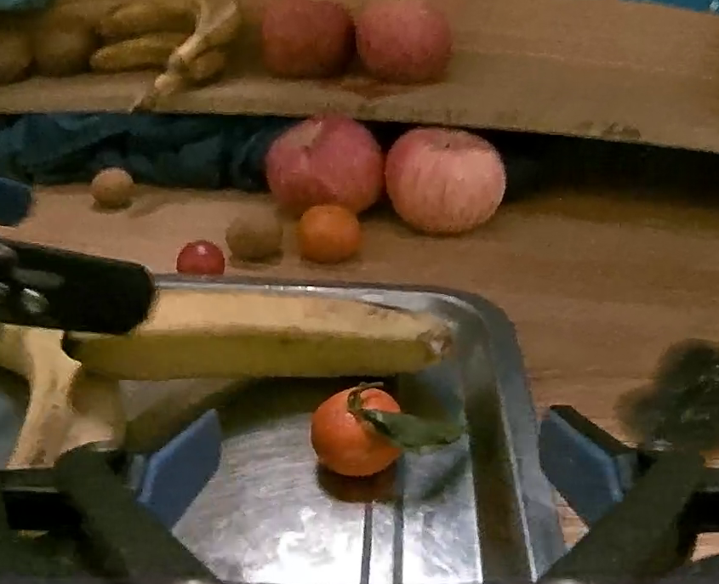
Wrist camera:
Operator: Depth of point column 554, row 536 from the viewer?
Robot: 15.8 cm
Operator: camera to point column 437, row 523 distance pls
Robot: 18.0 cm
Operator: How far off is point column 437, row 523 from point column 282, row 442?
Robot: 6.1 cm
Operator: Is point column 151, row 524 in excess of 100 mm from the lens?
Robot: No
